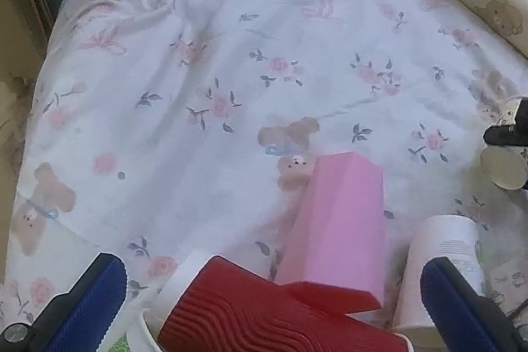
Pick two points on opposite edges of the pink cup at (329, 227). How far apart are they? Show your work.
Physical size ≈ 5.6 cm
Edge pixels: (297, 217), (384, 245)
Size in the image = √((384 − 297)² + (245 − 217)²) = 91 px
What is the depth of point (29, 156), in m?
0.23
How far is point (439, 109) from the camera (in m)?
0.32
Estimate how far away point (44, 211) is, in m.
0.21
